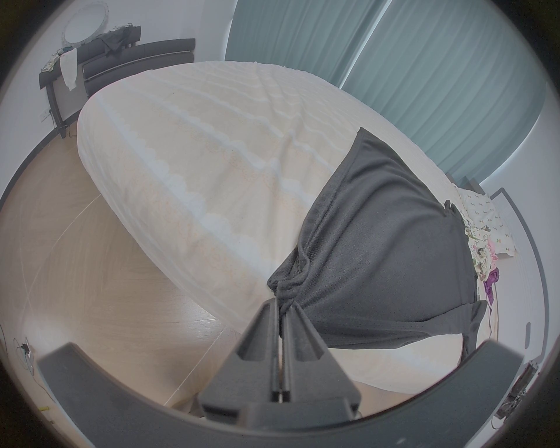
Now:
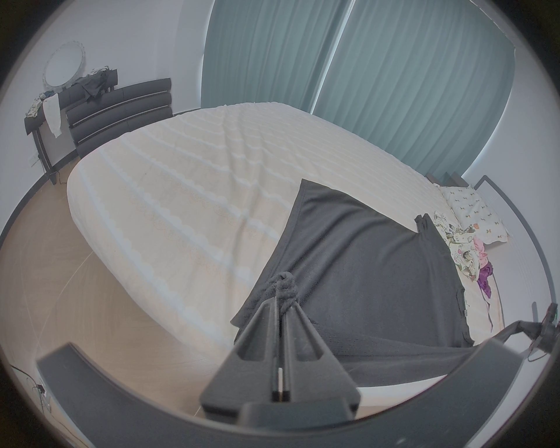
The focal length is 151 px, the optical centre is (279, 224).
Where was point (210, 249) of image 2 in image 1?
[249, 156]
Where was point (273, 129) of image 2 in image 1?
[306, 88]
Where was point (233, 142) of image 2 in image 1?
[269, 86]
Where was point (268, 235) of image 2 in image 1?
[316, 159]
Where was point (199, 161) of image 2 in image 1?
[233, 91]
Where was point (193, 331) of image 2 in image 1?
[212, 251]
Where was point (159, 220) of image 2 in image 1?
[186, 125]
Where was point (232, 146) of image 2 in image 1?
[268, 88]
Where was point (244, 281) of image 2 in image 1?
[292, 194]
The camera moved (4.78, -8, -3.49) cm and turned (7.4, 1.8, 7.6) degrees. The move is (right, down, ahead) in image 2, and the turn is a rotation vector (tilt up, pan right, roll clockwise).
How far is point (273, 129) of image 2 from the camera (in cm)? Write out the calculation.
Match in image 1: (306, 88)
Lens distortion: too large to triangulate
Estimated depth ~ 55.0 cm
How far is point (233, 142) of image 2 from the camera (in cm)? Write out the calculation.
Match in image 1: (269, 86)
Lens distortion: too large to triangulate
Estimated depth ~ 39.0 cm
